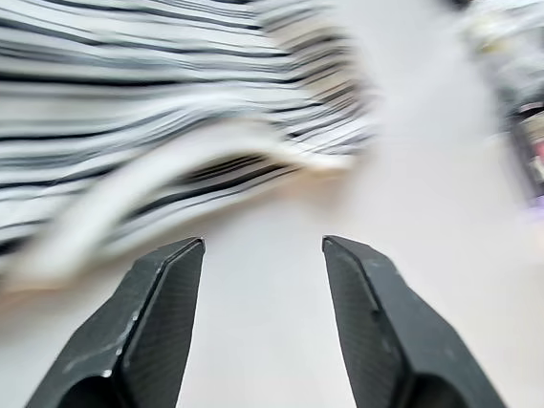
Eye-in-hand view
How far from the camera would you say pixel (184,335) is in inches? From where the picture was taken, pixel (184,335) is about 3.1 inches away.
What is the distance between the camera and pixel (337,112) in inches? The image puts pixel (337,112) at a depth of 9.4 inches.
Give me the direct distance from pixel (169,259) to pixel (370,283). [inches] The real-world distance between pixel (169,259) and pixel (370,283) is approximately 1.9 inches.
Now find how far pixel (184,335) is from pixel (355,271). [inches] The distance of pixel (355,271) from pixel (184,335) is about 2.0 inches.
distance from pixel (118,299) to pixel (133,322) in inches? Between pixel (118,299) and pixel (133,322), the distance is 0.3 inches.
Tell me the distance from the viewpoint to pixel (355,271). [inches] Pixel (355,271) is at a depth of 2.7 inches.
